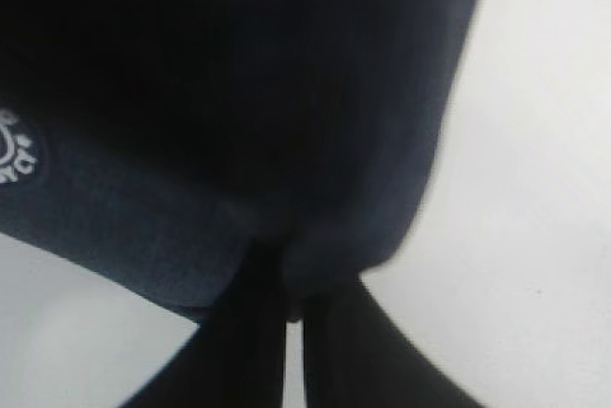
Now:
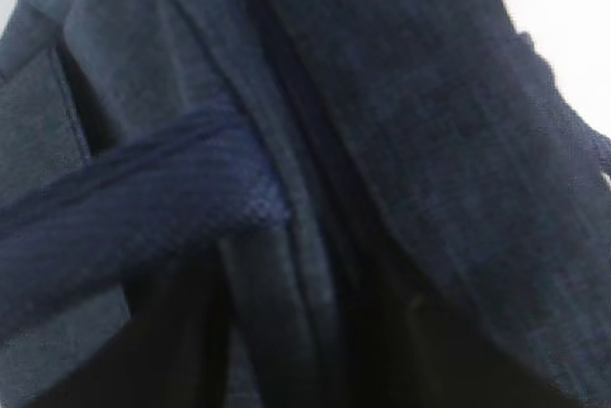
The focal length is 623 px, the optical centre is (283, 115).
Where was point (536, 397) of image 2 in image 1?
on the gripper
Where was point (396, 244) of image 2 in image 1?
moved
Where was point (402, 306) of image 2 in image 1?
on the gripper
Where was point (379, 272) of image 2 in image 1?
on the gripper
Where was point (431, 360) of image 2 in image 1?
on the gripper
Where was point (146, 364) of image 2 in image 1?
on the gripper
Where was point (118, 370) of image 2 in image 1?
on the gripper
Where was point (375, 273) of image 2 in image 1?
on the gripper
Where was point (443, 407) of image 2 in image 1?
on the gripper
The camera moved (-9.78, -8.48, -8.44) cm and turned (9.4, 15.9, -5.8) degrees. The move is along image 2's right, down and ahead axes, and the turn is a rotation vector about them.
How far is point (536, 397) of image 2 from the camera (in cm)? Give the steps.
In image 1: it moves with the camera, so can't triangulate
Depth ≈ 6.8 cm
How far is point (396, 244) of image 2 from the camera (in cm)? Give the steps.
In image 1: it moved, so can't triangulate
Depth ≈ 10.3 cm
